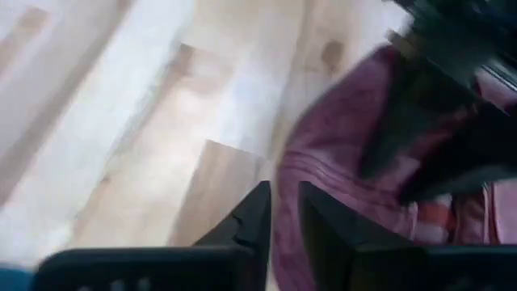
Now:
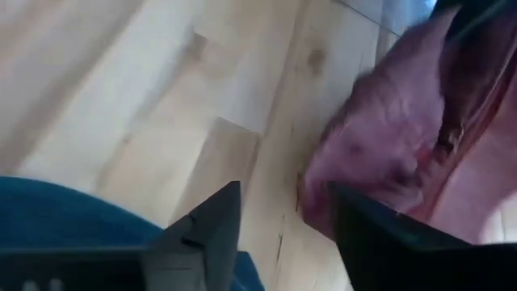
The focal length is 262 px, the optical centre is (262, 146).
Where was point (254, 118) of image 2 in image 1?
[254, 136]
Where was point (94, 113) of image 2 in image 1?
[72, 151]
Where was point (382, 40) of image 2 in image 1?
hidden
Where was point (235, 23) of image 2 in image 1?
[229, 24]
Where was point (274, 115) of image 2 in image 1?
[278, 129]
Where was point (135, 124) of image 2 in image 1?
[115, 159]
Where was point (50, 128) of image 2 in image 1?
[25, 173]
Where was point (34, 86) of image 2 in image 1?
[9, 128]
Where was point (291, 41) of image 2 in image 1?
[298, 36]
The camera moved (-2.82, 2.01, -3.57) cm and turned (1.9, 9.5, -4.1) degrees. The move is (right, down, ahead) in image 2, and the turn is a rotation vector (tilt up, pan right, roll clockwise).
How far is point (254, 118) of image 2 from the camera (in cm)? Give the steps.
Match in image 1: (254, 136)
Lens distortion: small
Without the rotation = (254, 136) rotated by (-1.9, -9.5, 4.1) degrees = (210, 142)
Parallax in x = 210 − 254 = -44 px
Pixels from centre = 210 − 262 = -52 px
Depth = (focal length × move right − pixels from centre × move ahead) / parallax = (262 × (-2.82) − (-52) × (-3.57)) / (-44) = (-738.84 − 185.64) / (-44) = -924.48 / (-44) = 21.0 cm
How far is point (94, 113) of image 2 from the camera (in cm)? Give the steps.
Match in image 1: (72, 151)
Lens distortion: small
Without the rotation = (72, 151) rotated by (-1.9, -9.5, 4.1) degrees = (-4, 144)
Parallax in x = -4 − 94 = -98 px
Pixels from centre = -4 − 262 = -266 px
Depth = (focal length × move right − pixels from centre × move ahead) / parallax = (262 × (-2.82) − (-266) × (-3.57)) / (-98) = (-738.84 − 949.62) / (-98) = -1688.46 / (-98) = 17.2 cm
